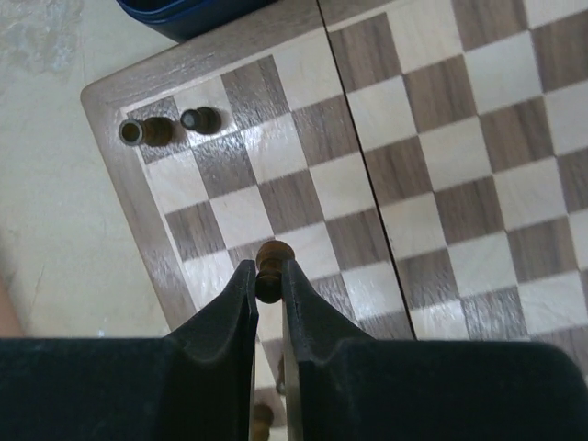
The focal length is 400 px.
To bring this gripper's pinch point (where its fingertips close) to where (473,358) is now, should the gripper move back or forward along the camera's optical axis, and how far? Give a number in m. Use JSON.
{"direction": "back", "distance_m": 0.116}

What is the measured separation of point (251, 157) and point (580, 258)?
0.587 ft

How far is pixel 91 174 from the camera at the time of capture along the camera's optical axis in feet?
0.85

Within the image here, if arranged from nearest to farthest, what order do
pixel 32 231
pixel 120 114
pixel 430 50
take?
pixel 430 50, pixel 120 114, pixel 32 231

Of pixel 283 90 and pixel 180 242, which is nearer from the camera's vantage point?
pixel 283 90

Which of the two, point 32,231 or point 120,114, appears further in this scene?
point 32,231

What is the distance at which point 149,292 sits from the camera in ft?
0.90

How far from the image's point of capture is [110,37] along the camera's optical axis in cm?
23.9

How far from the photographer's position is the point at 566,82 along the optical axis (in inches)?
7.64

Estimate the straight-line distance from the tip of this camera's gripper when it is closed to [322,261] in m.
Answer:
0.08

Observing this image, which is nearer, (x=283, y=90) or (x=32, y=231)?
(x=283, y=90)

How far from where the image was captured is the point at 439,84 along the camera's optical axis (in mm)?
200

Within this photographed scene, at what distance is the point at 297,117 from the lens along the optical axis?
0.21 meters

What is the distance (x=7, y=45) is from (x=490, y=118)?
0.957 ft

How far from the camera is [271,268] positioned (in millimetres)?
144

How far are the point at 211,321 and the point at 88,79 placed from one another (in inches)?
8.85

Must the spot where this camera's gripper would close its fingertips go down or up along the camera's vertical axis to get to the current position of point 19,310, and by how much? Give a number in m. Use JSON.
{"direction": "down", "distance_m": 0.051}

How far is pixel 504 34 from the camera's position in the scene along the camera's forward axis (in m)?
0.19

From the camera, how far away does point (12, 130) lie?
26.0cm

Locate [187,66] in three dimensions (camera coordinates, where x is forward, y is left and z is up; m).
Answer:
(0.212, 0.057, 0.083)

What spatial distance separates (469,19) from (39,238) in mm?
297

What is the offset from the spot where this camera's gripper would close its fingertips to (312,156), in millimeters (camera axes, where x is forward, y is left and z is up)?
(65, -19, 52)

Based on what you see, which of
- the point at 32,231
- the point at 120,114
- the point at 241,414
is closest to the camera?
the point at 241,414

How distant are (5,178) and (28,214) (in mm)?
29

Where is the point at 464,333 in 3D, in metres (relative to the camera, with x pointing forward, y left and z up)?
(0.225, -0.094, -0.063)

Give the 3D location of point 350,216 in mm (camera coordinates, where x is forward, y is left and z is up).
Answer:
(219, -30, 2)

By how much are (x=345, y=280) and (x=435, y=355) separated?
196 millimetres
